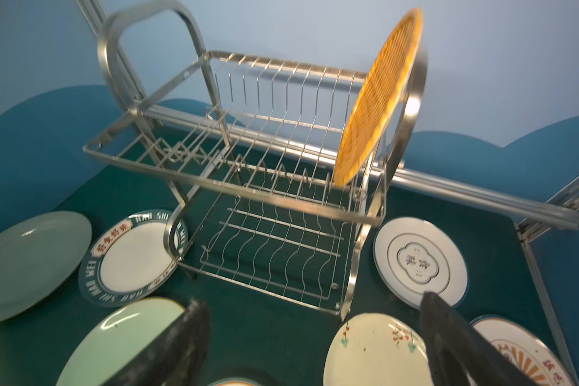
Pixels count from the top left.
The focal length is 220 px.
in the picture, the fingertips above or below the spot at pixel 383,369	above
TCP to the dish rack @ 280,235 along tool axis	36 cm
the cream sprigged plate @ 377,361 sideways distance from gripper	12 cm to the right
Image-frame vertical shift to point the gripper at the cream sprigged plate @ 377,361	down
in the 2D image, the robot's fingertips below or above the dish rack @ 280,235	below
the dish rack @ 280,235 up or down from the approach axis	down
